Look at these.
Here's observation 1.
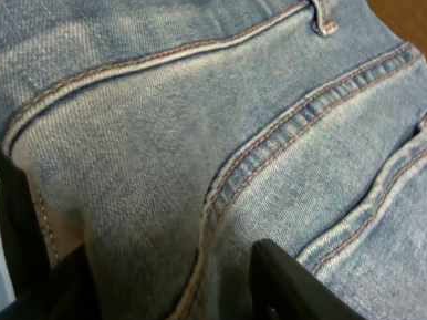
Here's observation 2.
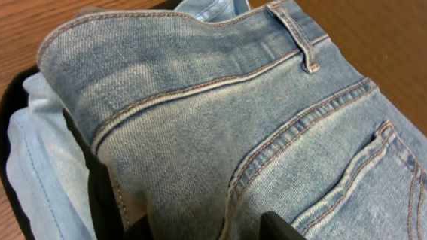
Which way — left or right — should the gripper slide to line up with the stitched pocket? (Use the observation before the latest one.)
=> Right.
